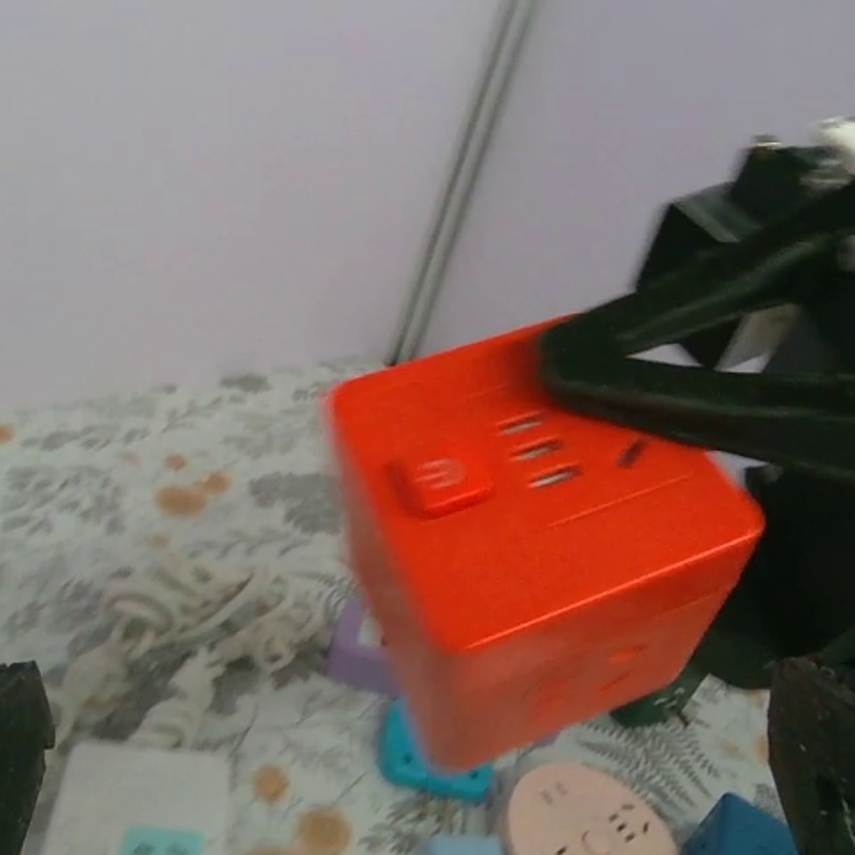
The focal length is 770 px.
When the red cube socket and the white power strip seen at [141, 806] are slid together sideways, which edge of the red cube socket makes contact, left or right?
left
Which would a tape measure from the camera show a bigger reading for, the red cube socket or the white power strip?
the white power strip
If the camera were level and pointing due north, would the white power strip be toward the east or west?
west
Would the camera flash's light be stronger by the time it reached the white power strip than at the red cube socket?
no
